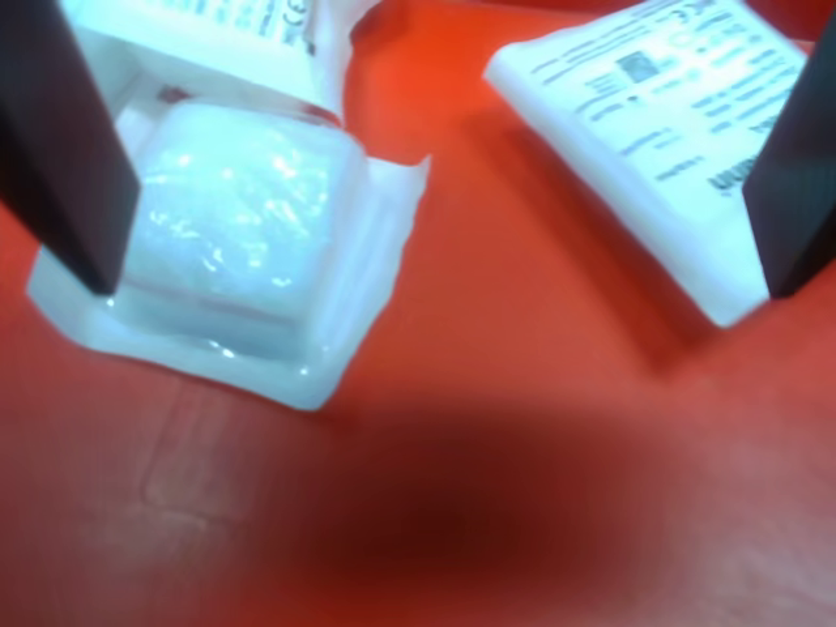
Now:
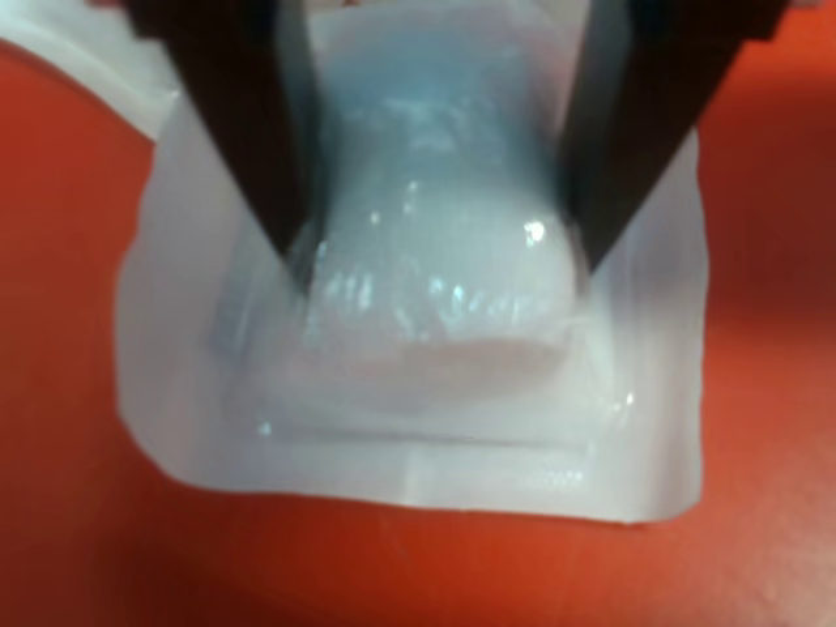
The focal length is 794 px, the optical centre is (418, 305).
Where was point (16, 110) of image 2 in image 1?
out of view
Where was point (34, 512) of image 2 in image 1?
out of view
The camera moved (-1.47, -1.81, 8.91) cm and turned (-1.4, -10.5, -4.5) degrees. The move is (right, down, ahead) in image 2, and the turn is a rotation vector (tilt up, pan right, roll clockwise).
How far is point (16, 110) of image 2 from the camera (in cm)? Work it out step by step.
In image 1: out of view, so can't triangulate
Estimated depth ≈ 14.3 cm
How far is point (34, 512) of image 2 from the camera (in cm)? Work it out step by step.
In image 1: out of view, so can't triangulate
Estimated depth ≈ 10.7 cm
